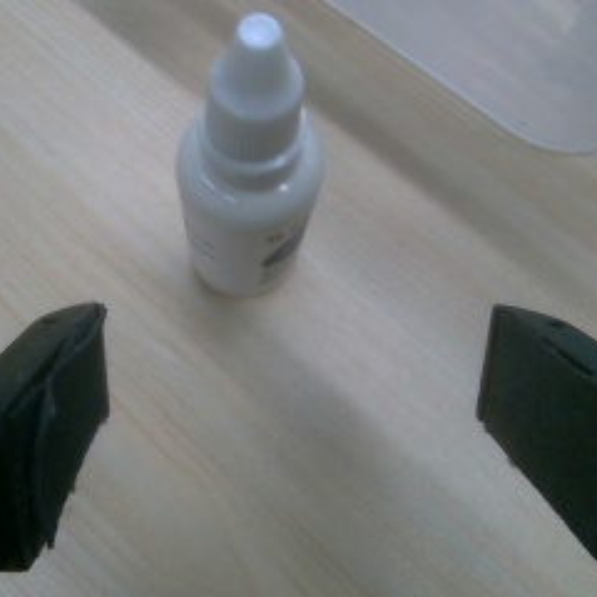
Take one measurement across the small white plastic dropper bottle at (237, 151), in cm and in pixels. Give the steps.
Physical span ~ 2.8 cm
Edge pixels: (185, 134), (320, 178)
Span in pixels = sqrt((320 - 185)**2 + (178 - 134)**2) = 142 px
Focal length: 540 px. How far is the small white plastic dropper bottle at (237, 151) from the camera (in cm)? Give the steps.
Depth = focal length * physical span / span in pixels = 540 * 2.8 / 142 = 10.6 cm
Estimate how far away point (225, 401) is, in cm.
14.4
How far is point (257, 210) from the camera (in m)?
0.10
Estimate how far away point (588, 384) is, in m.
0.07
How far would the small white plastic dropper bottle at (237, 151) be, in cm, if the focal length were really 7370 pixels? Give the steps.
Depth = focal length * physical span / span in pixels = 7370 * 2.8 / 142 = 145.3 cm
